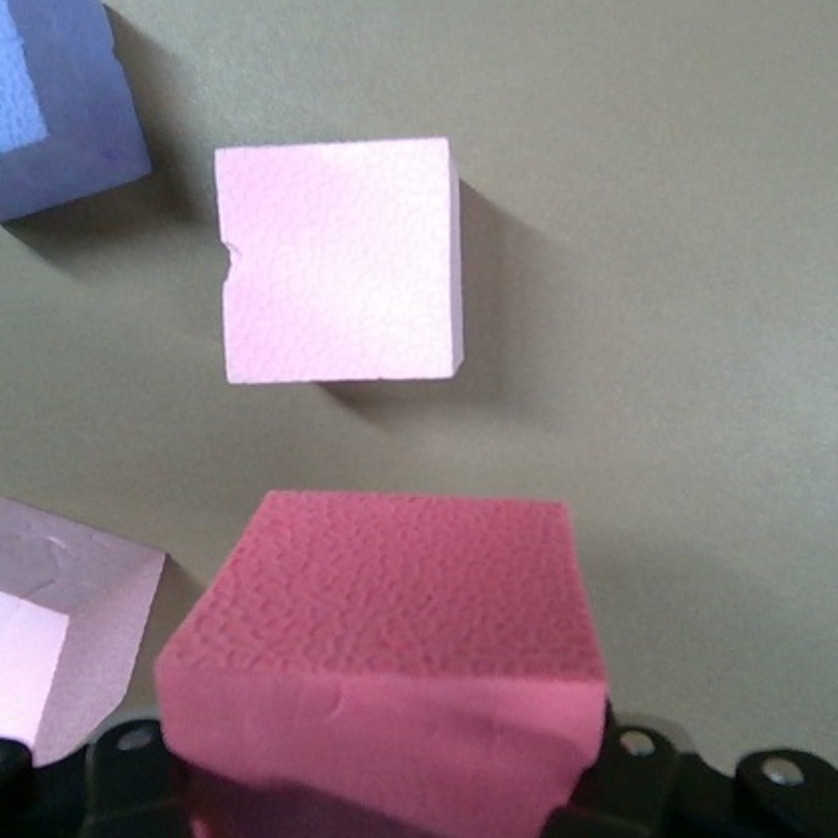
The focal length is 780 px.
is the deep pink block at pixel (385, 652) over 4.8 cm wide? yes
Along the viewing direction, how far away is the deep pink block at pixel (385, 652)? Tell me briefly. 10.4 cm.
